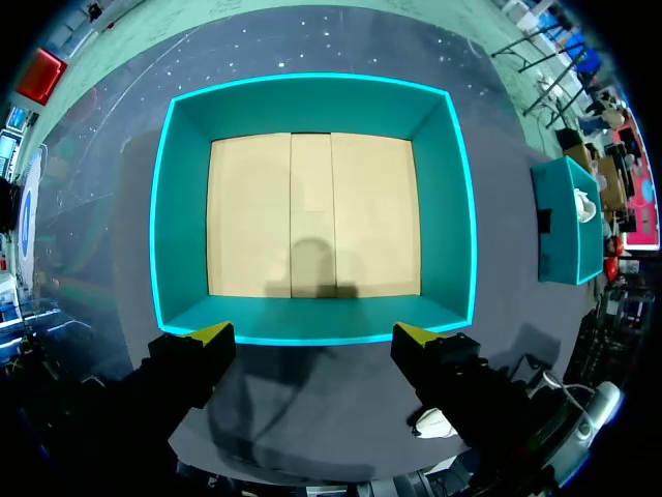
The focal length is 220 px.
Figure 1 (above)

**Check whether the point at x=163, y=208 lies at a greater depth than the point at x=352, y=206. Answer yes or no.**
No

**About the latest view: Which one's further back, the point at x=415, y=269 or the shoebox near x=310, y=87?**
The point at x=415, y=269

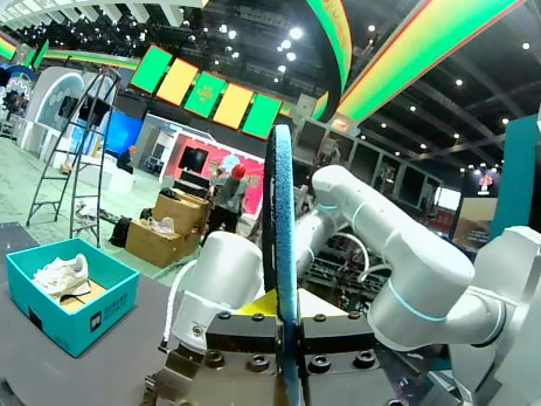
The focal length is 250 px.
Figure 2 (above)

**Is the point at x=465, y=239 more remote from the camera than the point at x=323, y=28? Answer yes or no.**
Yes

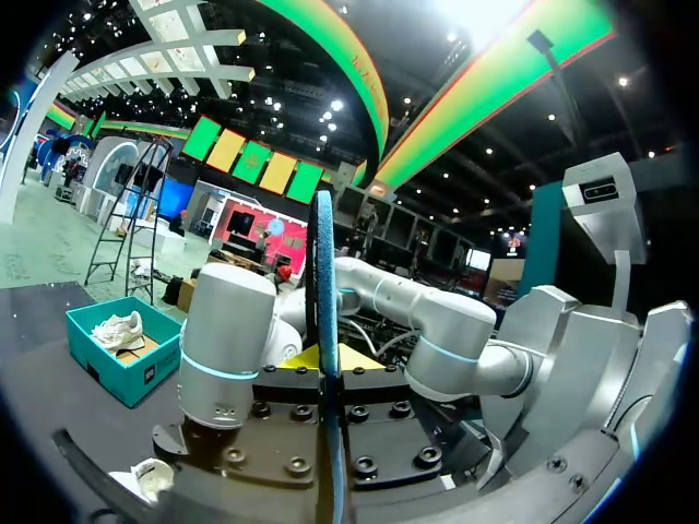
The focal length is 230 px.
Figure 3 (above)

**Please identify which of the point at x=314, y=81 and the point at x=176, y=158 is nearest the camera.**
The point at x=314, y=81

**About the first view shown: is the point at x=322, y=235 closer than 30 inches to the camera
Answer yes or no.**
Yes

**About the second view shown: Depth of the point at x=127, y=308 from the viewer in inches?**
Around 26.3 inches

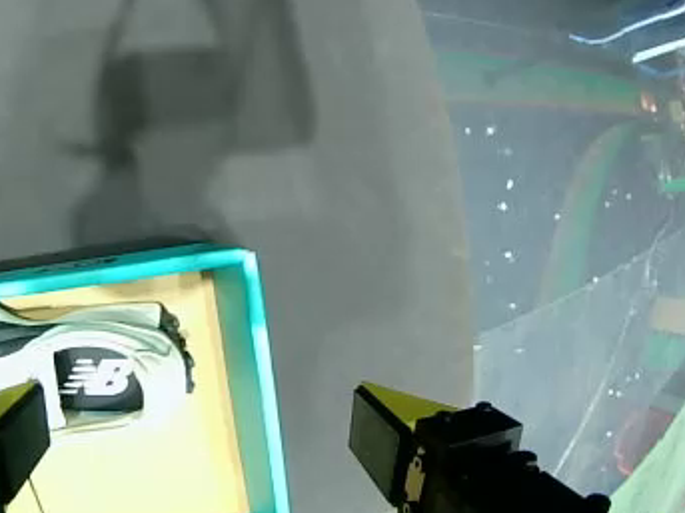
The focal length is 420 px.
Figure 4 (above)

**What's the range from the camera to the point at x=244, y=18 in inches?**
Around 13.9 inches

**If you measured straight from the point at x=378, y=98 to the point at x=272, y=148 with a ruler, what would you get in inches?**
Around 5.1 inches

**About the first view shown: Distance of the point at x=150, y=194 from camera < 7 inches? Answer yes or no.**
No

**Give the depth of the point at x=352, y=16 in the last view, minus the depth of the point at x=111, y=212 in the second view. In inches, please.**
-122.9 inches

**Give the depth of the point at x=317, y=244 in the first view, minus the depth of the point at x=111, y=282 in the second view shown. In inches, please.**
-15.3 inches

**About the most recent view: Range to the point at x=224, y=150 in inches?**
Around 13.9 inches

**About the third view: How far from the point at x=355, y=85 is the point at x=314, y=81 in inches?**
Around 52.5 inches

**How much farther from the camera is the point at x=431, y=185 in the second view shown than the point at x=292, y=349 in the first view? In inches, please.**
76.9 inches

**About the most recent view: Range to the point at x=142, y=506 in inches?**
Around 12.9 inches

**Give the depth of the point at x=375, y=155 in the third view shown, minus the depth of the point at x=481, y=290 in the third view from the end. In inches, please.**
206.9 inches

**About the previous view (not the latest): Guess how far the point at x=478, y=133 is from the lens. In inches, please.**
Around 157.4 inches

